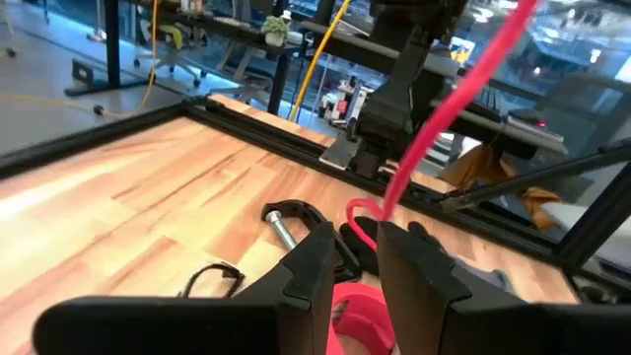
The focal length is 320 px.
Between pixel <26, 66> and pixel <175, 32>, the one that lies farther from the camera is pixel <175, 32>.
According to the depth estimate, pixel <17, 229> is 0.300 m from the camera.
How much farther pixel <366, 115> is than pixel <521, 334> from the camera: 0.470 m.
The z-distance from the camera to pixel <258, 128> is 0.632 m.
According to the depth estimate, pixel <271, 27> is 1.731 m from the camera.
